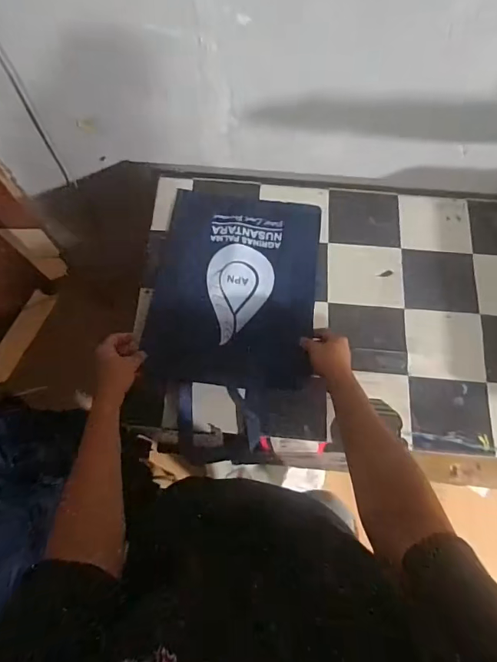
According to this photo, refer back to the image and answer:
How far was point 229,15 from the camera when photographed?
64.9cm

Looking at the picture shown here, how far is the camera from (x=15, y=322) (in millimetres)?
1586

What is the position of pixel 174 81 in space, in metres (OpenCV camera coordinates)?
(-0.138, -0.466, 0.785)

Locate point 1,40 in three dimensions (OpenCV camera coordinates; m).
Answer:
(-0.424, -0.500, 0.705)

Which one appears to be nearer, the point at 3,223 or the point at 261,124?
the point at 261,124

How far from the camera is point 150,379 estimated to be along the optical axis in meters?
0.748

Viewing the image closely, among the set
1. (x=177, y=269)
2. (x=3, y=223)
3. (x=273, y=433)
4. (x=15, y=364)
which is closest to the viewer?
(x=273, y=433)

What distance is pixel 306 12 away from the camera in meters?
0.632

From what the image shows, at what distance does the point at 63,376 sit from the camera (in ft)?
5.380

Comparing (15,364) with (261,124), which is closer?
(261,124)

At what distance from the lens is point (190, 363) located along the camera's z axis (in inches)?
29.88

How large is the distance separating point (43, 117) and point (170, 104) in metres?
0.271

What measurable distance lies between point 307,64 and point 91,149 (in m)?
0.517

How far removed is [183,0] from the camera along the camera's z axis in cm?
62.7

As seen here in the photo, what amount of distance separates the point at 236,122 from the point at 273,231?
0.768ft

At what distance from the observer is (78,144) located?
93.7 cm

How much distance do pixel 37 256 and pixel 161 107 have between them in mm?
969

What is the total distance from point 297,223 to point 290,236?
34mm

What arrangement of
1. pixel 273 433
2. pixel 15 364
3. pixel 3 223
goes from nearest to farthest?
pixel 273 433, pixel 3 223, pixel 15 364

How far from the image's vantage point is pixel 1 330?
154.4 cm

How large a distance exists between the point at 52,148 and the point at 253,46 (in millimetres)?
515

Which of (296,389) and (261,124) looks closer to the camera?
(296,389)

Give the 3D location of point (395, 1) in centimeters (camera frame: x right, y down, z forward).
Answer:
(21.3, -48.0, 62.6)
